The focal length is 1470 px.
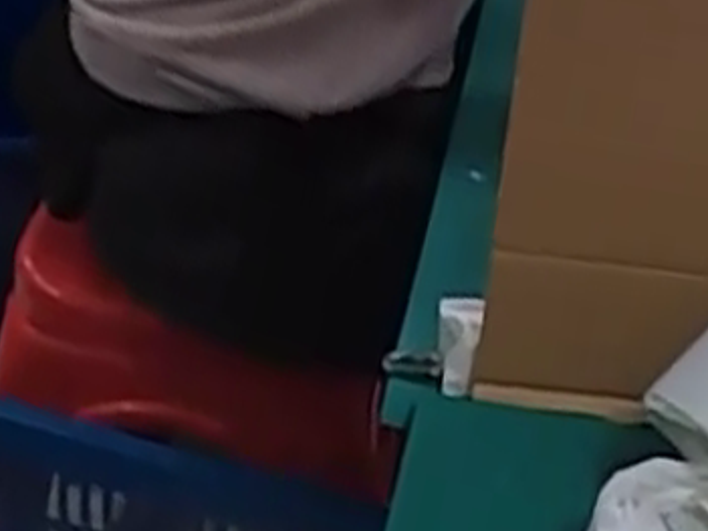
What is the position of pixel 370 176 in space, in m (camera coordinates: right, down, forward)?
(0.011, -0.058, 0.971)

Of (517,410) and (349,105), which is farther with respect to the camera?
(349,105)

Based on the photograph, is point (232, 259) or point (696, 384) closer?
point (696, 384)

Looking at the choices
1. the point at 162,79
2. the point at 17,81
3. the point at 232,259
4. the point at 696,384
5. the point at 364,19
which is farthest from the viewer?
the point at 17,81

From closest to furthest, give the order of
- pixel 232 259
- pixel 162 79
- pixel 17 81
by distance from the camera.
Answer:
pixel 162 79 < pixel 232 259 < pixel 17 81

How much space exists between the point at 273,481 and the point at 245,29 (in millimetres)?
377

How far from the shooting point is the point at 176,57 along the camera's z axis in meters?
0.98

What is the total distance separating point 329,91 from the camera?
0.94m

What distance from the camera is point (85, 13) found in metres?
1.03

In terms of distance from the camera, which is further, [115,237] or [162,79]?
[115,237]

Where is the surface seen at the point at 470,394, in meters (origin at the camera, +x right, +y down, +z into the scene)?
(0.053, 0.059, 0.664)

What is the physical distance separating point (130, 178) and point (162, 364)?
14.6 centimetres

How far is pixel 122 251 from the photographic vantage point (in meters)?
1.20

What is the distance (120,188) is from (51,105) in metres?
0.30

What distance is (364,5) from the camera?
0.88m

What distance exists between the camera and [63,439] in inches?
43.82

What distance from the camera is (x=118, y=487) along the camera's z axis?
1121 millimetres

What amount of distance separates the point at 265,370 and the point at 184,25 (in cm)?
32.7

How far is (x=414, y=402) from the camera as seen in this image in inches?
26.70

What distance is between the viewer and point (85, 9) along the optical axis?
103.3 cm

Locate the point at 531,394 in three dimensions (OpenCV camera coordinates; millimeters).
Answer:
(80, 58, 657)

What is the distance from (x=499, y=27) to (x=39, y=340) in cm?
43.9
